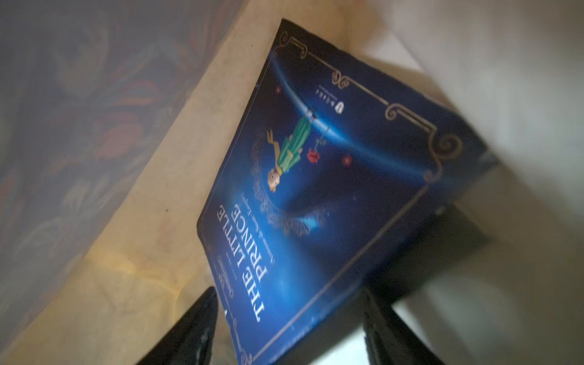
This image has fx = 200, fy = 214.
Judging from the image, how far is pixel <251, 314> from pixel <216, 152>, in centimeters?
11.6 cm.
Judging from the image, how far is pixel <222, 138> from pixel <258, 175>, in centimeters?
5.6 cm.
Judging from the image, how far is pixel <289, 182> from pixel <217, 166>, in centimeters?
8.6 cm.
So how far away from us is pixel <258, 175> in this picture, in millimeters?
137 mm.
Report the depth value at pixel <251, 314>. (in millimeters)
125 mm.
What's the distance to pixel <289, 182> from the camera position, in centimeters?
11.7 cm.
